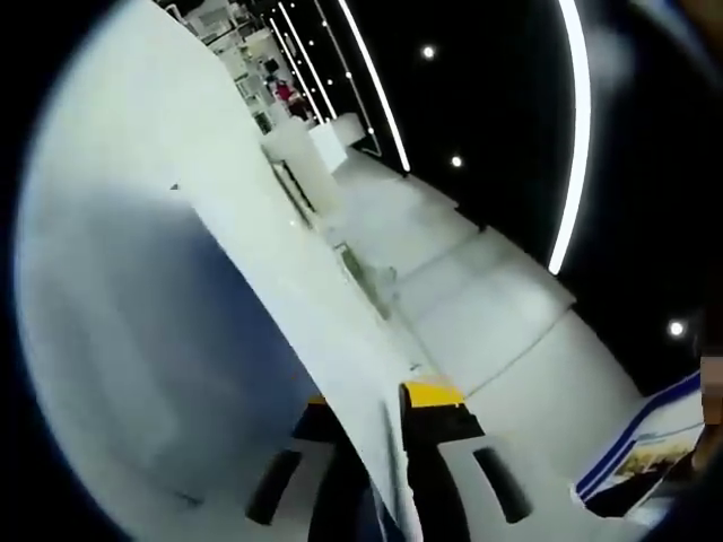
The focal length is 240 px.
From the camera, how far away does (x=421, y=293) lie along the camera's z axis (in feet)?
9.61

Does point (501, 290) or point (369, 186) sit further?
point (369, 186)

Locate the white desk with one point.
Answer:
(124, 169)

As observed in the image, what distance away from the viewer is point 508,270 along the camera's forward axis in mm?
2741

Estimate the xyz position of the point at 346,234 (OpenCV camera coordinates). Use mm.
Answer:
(-579, -610, 3826)

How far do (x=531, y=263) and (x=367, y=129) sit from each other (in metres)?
4.80

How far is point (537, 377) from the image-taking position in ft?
6.07

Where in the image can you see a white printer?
[303, 169]

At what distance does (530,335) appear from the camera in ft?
7.06

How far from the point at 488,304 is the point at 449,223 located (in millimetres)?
1553

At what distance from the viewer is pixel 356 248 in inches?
146.51

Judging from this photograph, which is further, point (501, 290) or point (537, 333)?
point (501, 290)

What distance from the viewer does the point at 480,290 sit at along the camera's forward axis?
2.70 meters

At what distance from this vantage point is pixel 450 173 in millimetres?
3755

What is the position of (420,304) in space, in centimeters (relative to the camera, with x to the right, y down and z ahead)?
(47.0, 39.2, 283.7)

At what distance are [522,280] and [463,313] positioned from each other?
88.6 cm

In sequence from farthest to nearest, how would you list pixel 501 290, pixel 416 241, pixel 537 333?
pixel 416 241
pixel 501 290
pixel 537 333

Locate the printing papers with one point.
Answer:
[282,271]

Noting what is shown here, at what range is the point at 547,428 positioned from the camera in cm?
147.9

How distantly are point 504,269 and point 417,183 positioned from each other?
2606 millimetres
